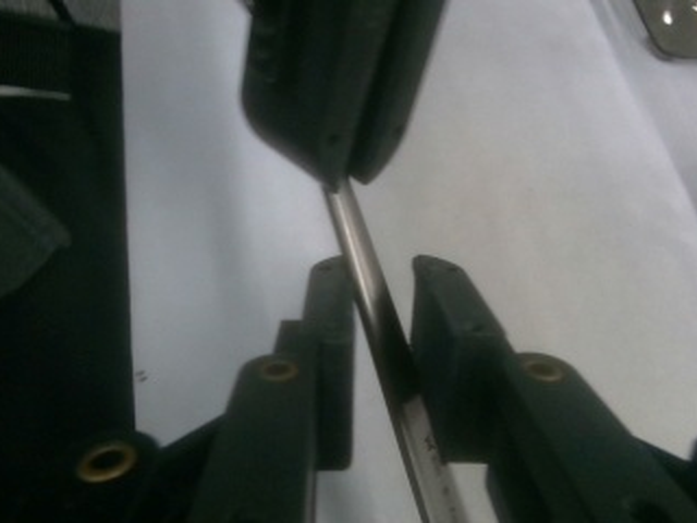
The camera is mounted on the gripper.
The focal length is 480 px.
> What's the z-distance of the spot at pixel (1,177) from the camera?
The distance from the camera to the spot at pixel (1,177) comes out to 17.7 centimetres.
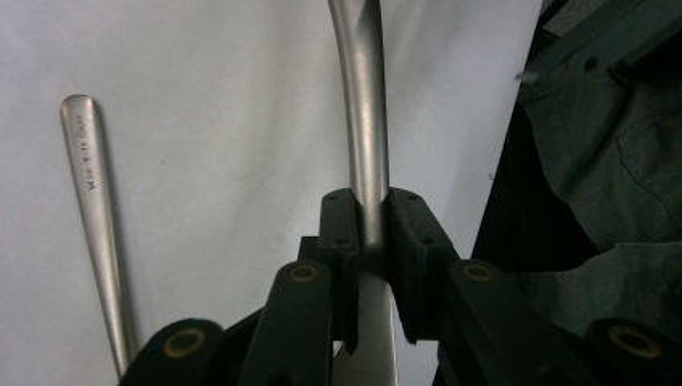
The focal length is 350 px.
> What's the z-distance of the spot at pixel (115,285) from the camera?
The distance from the camera to the spot at pixel (115,285) comes out to 13.2 centimetres.
